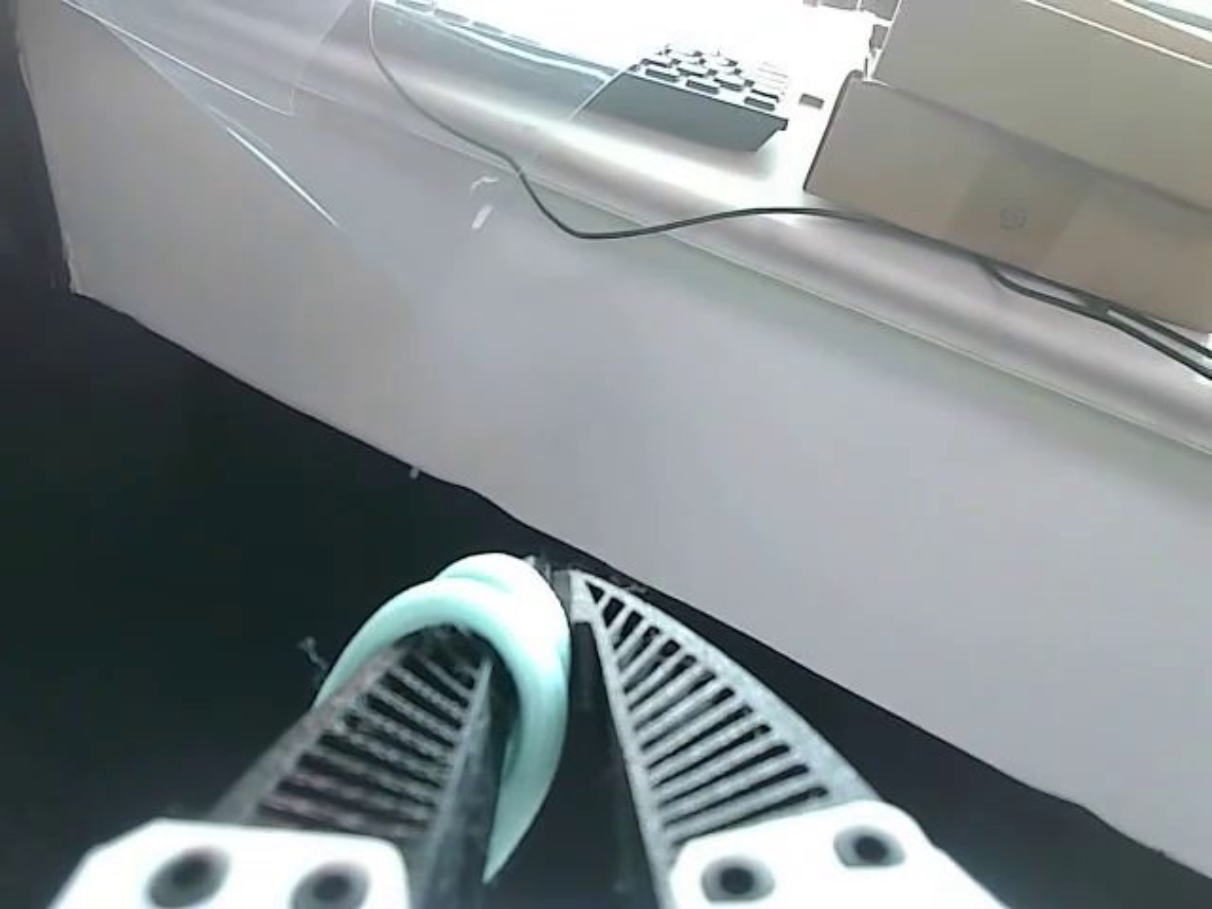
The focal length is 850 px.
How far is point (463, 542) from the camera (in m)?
0.59
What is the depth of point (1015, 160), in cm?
34.0
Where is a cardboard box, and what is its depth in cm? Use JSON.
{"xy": [902, 160], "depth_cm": 35.4}
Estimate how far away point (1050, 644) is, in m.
0.43
